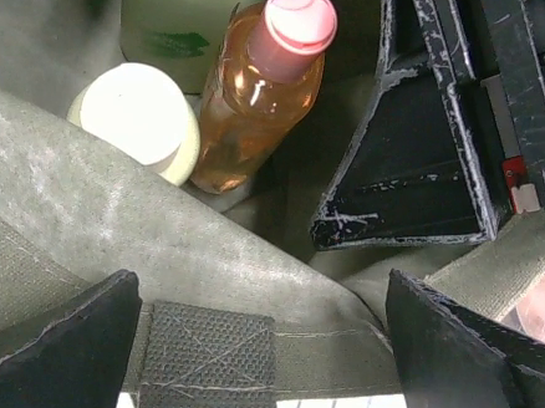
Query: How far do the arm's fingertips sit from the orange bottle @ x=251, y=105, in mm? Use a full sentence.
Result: Distance from the claw tips to the orange bottle @ x=251, y=105 is estimated at 107mm.
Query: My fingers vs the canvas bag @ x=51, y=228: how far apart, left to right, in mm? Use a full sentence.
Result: To line the gripper up with the canvas bag @ x=51, y=228, it needs to move 63mm to the left.
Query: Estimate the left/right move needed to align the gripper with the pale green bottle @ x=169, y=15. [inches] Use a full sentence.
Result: Compared with the fingertips, the pale green bottle @ x=169, y=15 sits off to the side by 2.2in to the left.
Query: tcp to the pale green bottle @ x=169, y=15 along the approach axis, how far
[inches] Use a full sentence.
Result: The pale green bottle @ x=169, y=15 lies ahead of the gripper tips, along the gripper axis, by 7.3in.
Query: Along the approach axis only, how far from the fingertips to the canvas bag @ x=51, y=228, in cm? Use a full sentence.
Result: Measured along the approach axis, the fingertips are short of the canvas bag @ x=51, y=228 by 0.8cm.
